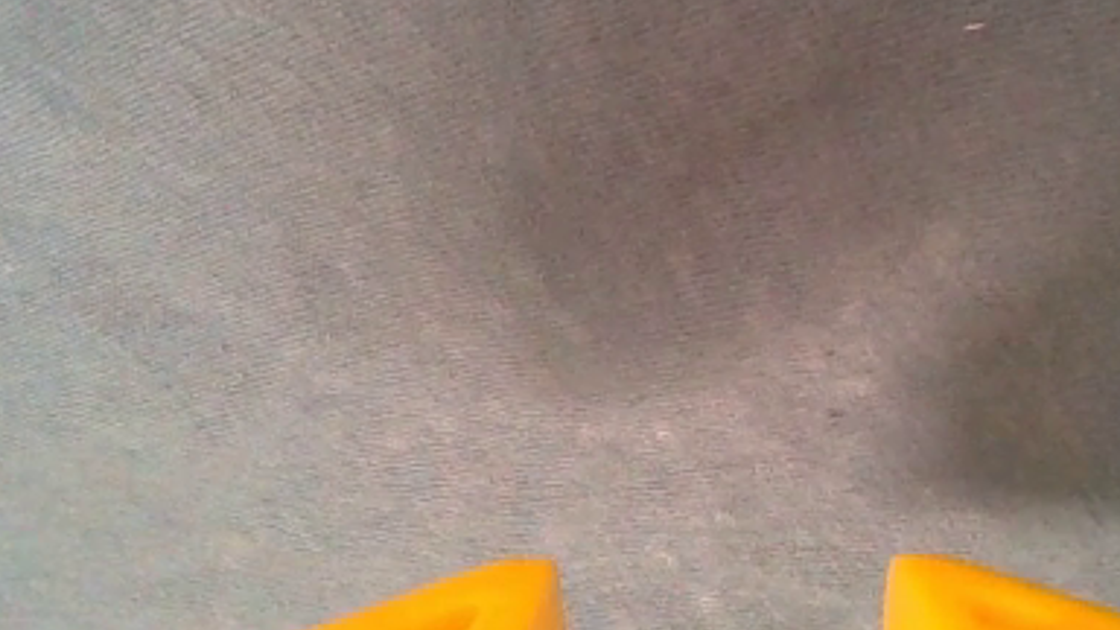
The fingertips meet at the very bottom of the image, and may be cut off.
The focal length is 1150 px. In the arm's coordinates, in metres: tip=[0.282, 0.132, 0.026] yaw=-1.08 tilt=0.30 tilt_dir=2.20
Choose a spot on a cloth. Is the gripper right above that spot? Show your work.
Cloth: at (710, 42)
Going straight down, the gripper lands at: (769, 480)
Error right in the image ≈ -0.004 m
Error up in the image ≈ 0.043 m
Image right, in the arm's axes = (cos(yaw), sin(yaw)) = (cos(-1.08), sin(-1.08)) = (0.471, -0.882)
Image up, in the arm's axes = (-sin(yaw), cos(yaw)) = (0.882, 0.471)
Move = error right × image right + error up × image up = -0.004 × (0.471, -0.882) + 0.043 × (0.882, 0.471) = (0.036, 0.024) m
Goal = tip + move = (0.282, 0.132) + (0.036, 0.024) = (0.318, 0.156) m
Length of the move = √(0.036² + 0.024²) = 0.043 m
Lined up (within 0.02 m)? 0.043 ≥ 0.02, so no
